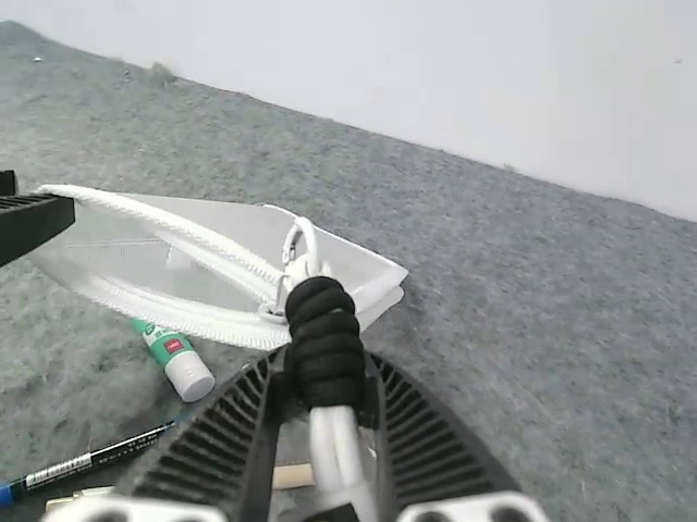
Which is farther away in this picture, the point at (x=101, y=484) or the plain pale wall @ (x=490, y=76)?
plain pale wall @ (x=490, y=76)
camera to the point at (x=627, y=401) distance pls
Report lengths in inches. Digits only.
13.5
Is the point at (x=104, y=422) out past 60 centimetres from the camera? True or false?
False
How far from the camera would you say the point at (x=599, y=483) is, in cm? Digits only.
29.3
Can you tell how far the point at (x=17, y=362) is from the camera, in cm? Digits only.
29.4
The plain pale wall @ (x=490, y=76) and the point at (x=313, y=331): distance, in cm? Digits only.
44.3
